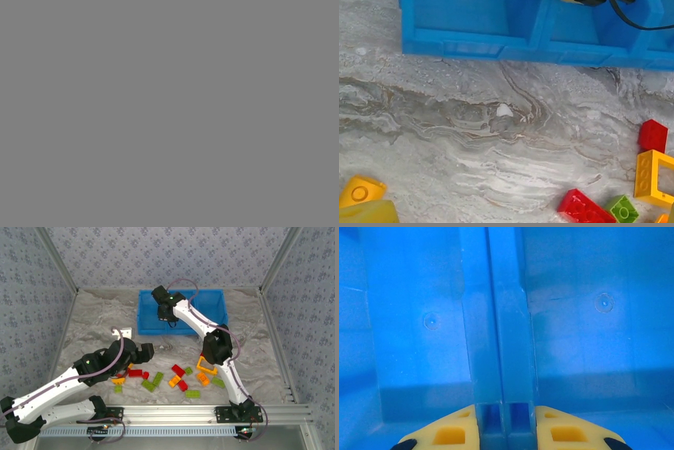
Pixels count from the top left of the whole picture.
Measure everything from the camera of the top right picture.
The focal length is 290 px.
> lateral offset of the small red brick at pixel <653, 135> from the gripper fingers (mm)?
My estimate is 173mm right.
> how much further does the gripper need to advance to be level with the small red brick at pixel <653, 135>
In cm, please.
Around 28.5cm to go.
